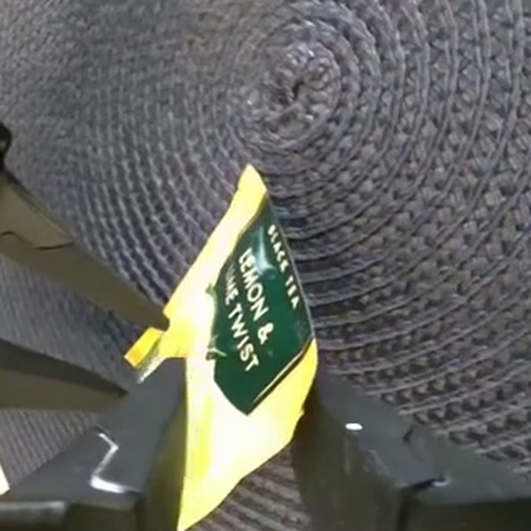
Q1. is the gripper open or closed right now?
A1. it's partly open, with its two dark fingers apart on either side of what it's holding.

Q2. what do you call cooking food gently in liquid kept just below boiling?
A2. simmering

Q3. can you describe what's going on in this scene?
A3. a dark gripper is holding a yellow and green black tea sachet over a grey woven mat with a circular pattern. open scissor blades reach in from the left, and a corner of the sachet looks like it's being cut.

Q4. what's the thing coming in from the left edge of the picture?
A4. a pair of scissor blades

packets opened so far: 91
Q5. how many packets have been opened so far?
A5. 91 packets have been opened so far.

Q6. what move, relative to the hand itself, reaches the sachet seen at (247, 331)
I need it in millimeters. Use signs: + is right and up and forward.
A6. [0, 12, 0]

